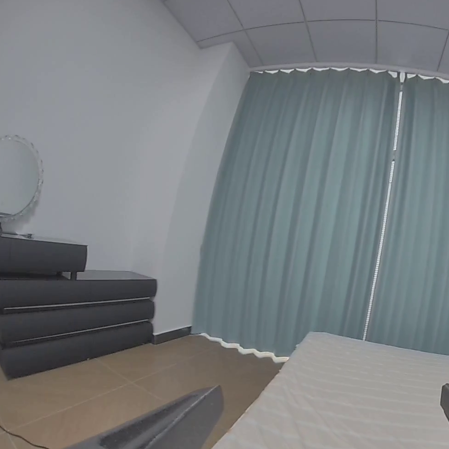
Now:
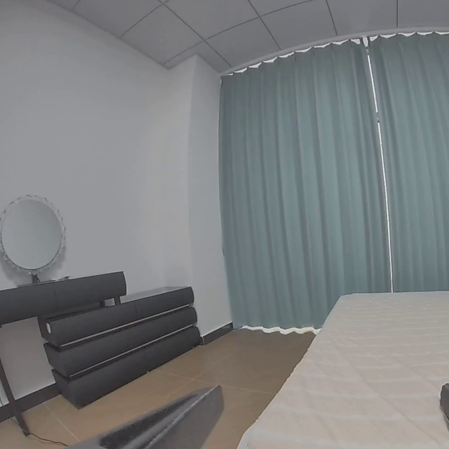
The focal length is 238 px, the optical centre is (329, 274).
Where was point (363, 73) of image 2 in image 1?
[392, 108]
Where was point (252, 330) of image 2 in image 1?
[210, 340]
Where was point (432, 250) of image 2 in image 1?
[415, 304]
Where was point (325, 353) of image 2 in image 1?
[273, 413]
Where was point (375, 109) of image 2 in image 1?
[393, 147]
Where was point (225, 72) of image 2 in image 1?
[255, 68]
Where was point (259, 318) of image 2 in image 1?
[221, 329]
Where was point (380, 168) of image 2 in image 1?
[383, 208]
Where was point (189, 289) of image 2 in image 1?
[154, 282]
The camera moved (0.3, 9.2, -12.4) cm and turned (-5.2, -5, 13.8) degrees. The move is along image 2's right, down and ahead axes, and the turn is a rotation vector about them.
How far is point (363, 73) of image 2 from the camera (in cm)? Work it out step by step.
In image 1: (392, 108)
Lens distortion: too large to triangulate
Depth ≈ 182.8 cm
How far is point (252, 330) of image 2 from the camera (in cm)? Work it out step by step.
In image 1: (210, 340)
Lens distortion: too large to triangulate
Depth ≈ 242.4 cm
